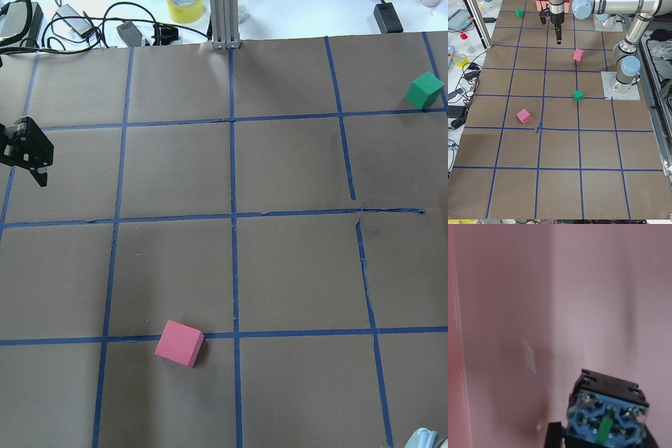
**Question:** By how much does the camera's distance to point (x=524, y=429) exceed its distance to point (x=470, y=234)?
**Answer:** 2.6cm.

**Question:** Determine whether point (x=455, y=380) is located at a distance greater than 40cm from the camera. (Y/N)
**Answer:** N.

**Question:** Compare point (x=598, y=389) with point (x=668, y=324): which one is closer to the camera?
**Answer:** Point (x=598, y=389).

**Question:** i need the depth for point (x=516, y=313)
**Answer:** 18.0cm.

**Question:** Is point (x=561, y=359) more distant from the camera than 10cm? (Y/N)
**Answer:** Y.

